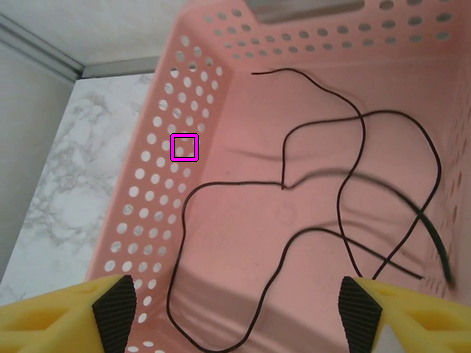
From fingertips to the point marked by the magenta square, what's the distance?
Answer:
The Euclidean distance from the gripper fingertips to the point marked by the magenta square is 0.186 meters.
